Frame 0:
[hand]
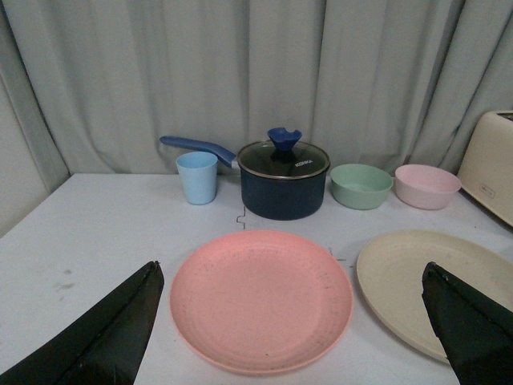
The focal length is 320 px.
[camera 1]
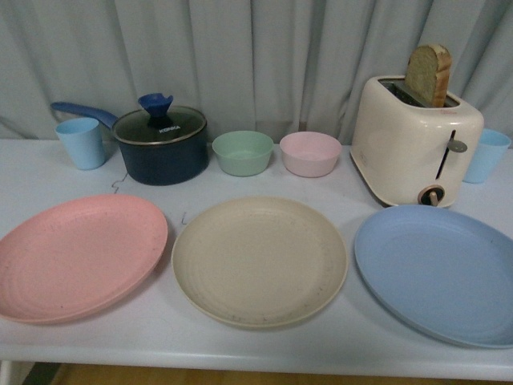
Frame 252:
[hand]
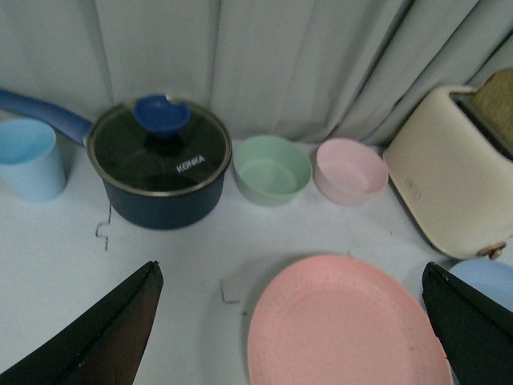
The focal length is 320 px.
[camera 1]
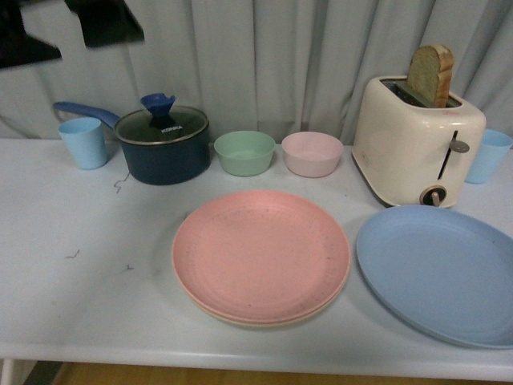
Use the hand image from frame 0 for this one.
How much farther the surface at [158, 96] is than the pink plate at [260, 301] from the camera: 18.8 cm.
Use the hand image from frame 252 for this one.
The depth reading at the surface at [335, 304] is 39.0 cm.
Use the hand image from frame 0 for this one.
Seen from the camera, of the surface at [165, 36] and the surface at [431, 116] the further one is the surface at [431, 116].
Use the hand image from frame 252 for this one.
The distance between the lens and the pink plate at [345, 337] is 36.9 cm.
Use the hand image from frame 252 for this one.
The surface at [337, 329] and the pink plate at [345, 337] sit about 1.2 cm from each other.
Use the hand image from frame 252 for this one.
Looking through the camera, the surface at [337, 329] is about 37.3 cm away.
